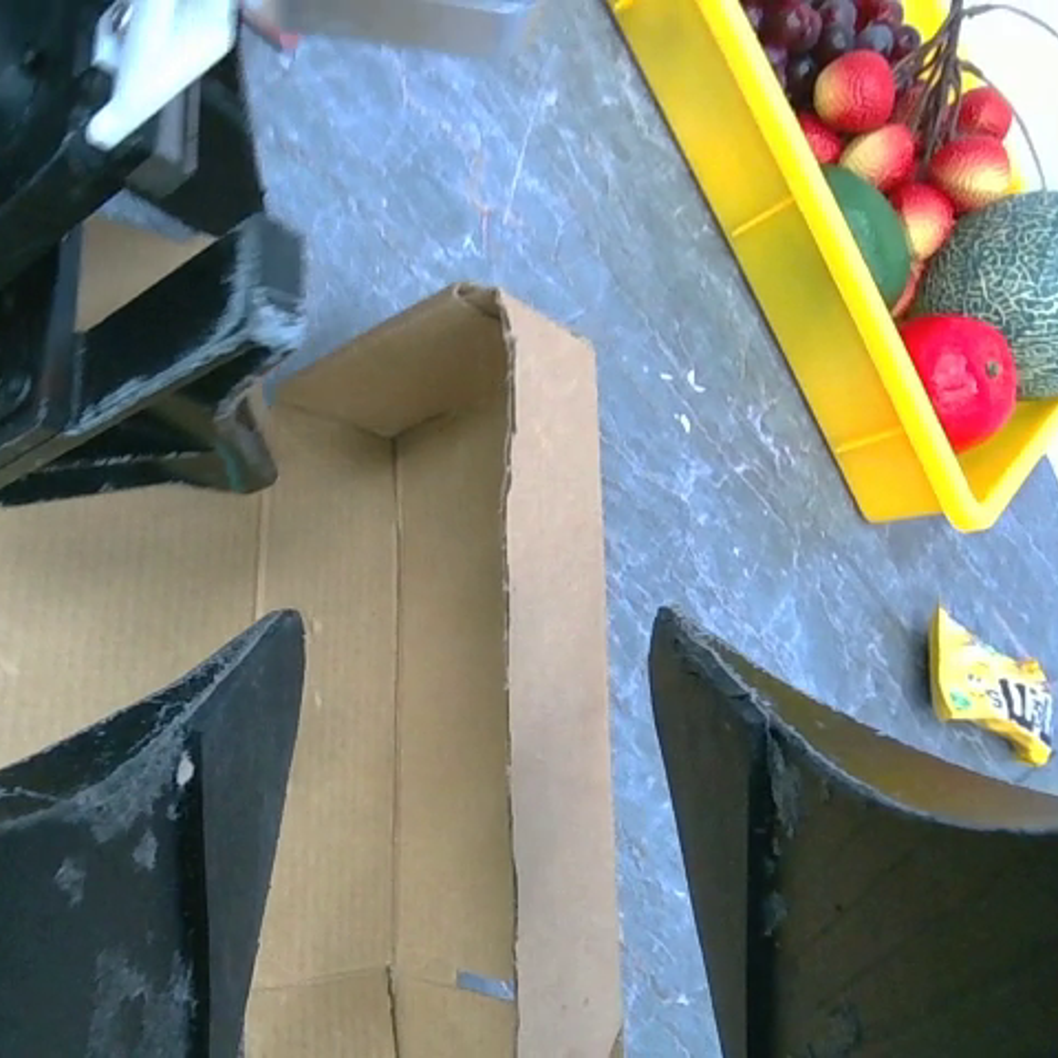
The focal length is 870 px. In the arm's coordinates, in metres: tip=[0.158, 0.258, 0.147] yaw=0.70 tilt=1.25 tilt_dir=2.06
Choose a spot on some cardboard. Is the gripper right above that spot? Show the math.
Cardboard: pixel (444, 920)
Going straight down, the gripper lands at: (235, 705)
Error right in the image ≈ 0.065 m
Error up in the image ≈ -0.063 m
Image right, in the arm's axes = (cos(yaw), sin(yaw)) = (cos(0.70), sin(0.70)) = (0.765, 0.644)
Image up, in the arm's axes = (-sin(yaw), cos(yaw)) = (-0.644, 0.765)
Move = error right * image right + error up * image up = 0.065 * (0.765, 0.644) + (-0.063) * (-0.644, 0.765) = (0.090, -0.006) m
New position = tip + move = (0.158, 0.258) + (0.090, -0.006) = (0.248, 0.252) m
Distance to move = sqrt(0.090^2 + (-0.006)^2) = 0.090 m
Lined up (within 0.02 m)? 0.090 >= 0.02, so no
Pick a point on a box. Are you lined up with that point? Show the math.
Box: pixel (704, 65)
Going straight down, the gripper lands at: (235, 705)
Error right in the image ≈ 0.184 m
Error up in the image ≈ 0.302 m
Image right, in the arm's axes = (cos(yaw), sin(yaw)) = (cos(0.70), sin(0.70)) = (0.765, 0.644)
Image up, in the arm's axes = (-sin(yaw), cos(yaw)) = (-0.644, 0.765)
Move = error right * image right + error up * image up = 0.184 * (0.765, 0.644) + 0.302 * (-0.644, 0.765) = (-0.054, 0.350) m
New position = tip + move = (0.158, 0.258) + (-0.054, 0.350) = (0.104, 0.608) m
Distance to move = sqrt((-0.054)^2 + 0.350^2) = 0.354 m
Lined up (within 0.02 m)? 0.354 >= 0.02, so no
